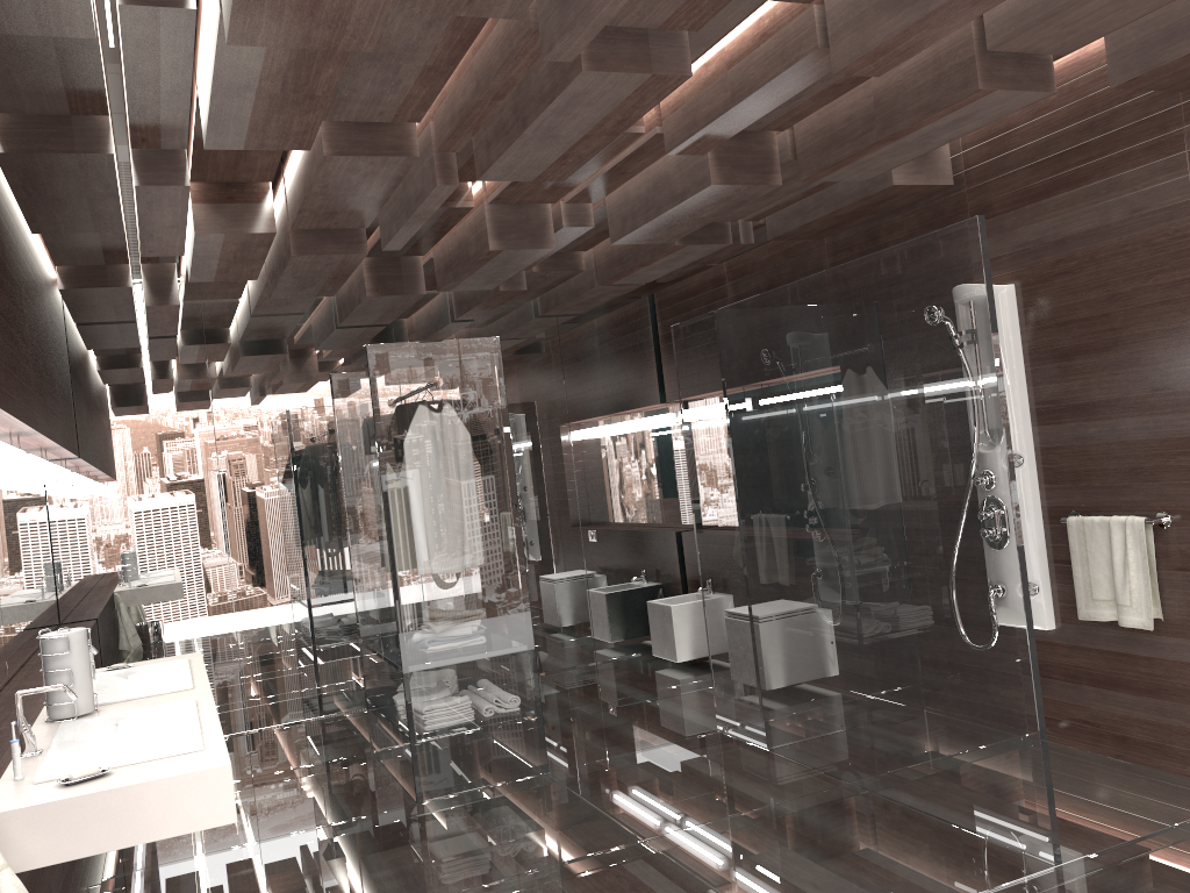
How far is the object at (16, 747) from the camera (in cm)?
235.0
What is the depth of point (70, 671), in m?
2.97
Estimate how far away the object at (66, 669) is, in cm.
303.4
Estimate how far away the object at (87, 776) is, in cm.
227.8
